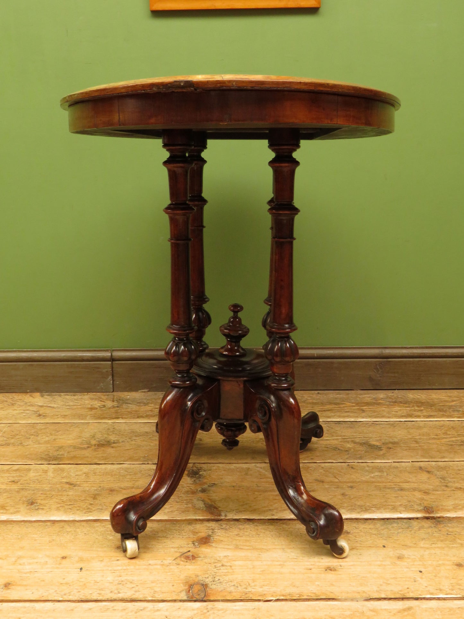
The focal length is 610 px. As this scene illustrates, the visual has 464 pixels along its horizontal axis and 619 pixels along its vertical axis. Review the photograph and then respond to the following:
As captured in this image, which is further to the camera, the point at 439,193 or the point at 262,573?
the point at 439,193

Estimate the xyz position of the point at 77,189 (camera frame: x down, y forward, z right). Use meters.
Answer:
(-0.36, 1.81, -0.46)

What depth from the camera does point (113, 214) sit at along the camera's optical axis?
1.82 m

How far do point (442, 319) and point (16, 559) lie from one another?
54.5 inches

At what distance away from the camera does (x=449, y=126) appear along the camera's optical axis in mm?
1794

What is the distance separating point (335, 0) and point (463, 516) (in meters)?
1.39

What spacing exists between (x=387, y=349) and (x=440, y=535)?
0.83 m

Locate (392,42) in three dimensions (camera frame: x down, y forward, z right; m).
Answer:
(-0.76, 1.74, 0.46)

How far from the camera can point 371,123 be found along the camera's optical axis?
1002 millimetres

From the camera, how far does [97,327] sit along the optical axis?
1.89 metres

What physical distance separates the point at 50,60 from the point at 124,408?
1026 millimetres

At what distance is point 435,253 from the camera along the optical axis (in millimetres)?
1860

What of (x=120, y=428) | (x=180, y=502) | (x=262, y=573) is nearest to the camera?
(x=262, y=573)

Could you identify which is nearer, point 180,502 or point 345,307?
point 180,502

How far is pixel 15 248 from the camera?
185cm

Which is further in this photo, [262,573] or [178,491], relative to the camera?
[178,491]

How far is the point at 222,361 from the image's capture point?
1305 millimetres

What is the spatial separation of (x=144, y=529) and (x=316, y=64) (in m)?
1.33

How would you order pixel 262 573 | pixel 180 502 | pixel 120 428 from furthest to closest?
1. pixel 120 428
2. pixel 180 502
3. pixel 262 573

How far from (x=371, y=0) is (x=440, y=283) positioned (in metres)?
0.84

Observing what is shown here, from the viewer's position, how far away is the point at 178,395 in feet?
3.76

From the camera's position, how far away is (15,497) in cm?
127

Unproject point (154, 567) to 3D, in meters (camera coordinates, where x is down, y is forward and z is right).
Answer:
(0.44, 1.04, -0.13)
